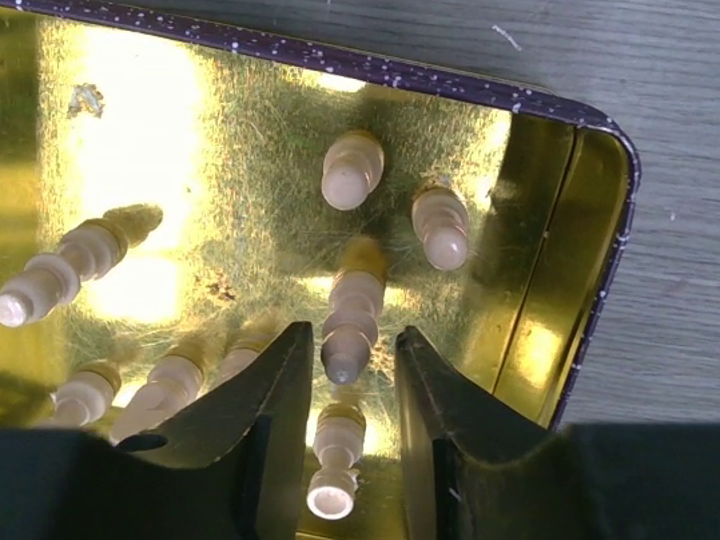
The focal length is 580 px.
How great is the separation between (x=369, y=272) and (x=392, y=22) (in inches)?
2.77

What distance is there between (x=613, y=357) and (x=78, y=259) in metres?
0.16

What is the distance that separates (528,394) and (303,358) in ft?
0.22

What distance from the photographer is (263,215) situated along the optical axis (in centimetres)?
17.1

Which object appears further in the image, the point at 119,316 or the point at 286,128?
the point at 119,316

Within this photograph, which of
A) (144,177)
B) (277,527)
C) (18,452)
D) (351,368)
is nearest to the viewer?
(18,452)

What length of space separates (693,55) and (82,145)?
16.9cm

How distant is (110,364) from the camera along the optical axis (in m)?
0.20

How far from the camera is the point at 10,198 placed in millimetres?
173

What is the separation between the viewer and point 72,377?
190 millimetres

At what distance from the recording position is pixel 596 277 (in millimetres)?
120

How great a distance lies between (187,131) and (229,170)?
0.01 m

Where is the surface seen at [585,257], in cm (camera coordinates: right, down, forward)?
(5.2, -0.3, 13.2)

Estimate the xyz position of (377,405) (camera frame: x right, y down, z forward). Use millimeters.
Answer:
(6, 46, 195)

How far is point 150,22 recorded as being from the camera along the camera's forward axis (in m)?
0.11

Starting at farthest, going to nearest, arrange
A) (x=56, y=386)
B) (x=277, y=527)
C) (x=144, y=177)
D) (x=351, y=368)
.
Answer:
(x=56, y=386) → (x=144, y=177) → (x=351, y=368) → (x=277, y=527)

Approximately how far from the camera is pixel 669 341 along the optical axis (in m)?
0.18

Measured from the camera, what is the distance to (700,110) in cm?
15.4

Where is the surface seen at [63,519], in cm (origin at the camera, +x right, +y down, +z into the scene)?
(-1.7, 1.4, 3.3)

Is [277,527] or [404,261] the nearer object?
[277,527]

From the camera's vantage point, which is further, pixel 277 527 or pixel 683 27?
pixel 683 27

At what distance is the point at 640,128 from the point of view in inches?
6.18

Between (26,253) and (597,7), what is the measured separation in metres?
0.18
